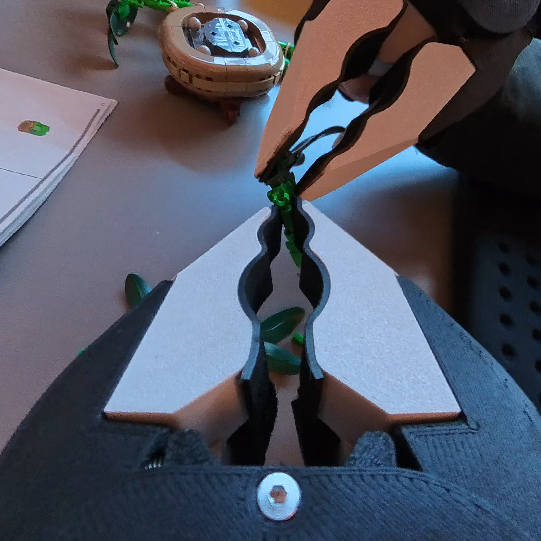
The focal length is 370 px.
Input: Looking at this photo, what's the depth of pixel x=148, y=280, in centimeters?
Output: 23 centimeters
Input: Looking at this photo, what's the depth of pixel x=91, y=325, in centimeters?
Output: 21 centimeters
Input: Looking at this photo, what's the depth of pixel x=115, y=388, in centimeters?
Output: 7 centimeters
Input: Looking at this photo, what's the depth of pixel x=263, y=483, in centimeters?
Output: 5 centimeters
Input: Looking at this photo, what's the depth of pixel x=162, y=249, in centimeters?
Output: 24 centimeters
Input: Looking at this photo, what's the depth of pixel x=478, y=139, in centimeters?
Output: 26 centimeters
